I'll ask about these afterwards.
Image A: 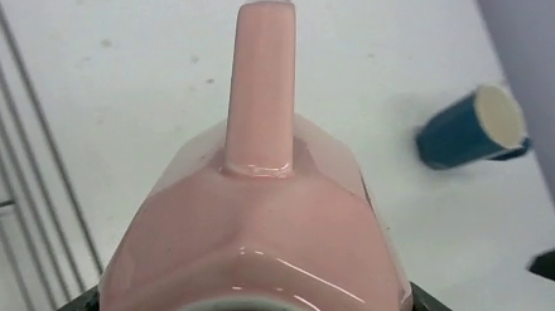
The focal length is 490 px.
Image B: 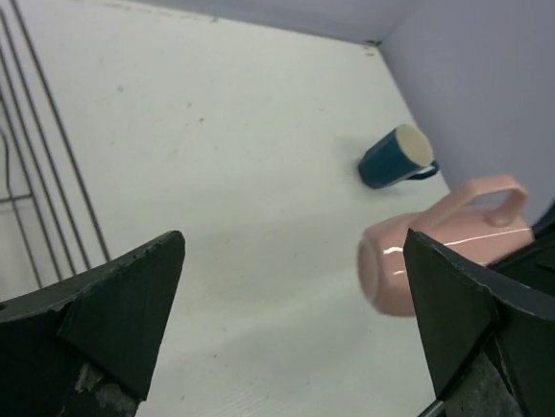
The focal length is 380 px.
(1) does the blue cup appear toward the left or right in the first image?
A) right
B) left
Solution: A
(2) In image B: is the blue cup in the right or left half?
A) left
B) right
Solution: B
